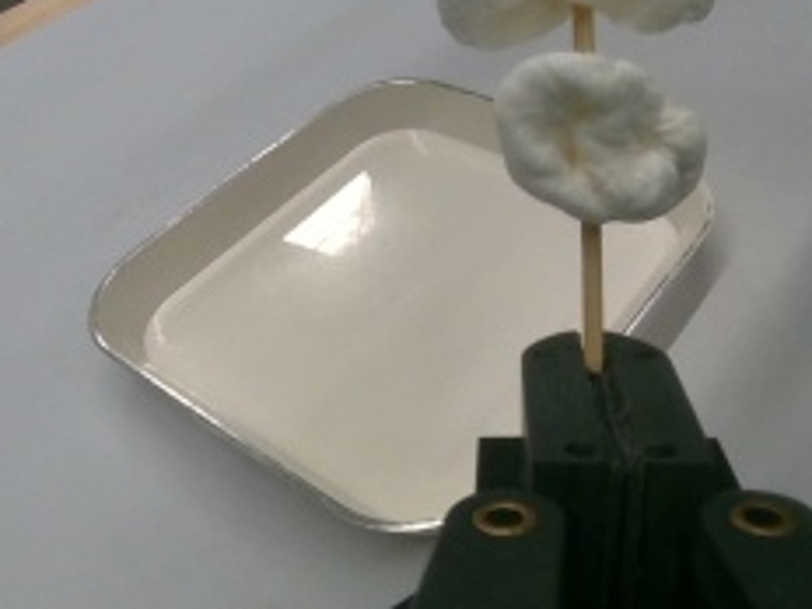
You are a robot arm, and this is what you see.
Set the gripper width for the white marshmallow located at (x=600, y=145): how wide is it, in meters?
0.019 m

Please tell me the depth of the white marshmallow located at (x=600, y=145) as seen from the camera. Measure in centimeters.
9.7 cm

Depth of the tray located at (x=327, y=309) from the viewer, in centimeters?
23.8 cm

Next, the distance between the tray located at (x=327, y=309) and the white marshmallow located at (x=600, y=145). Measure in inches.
6.2 in

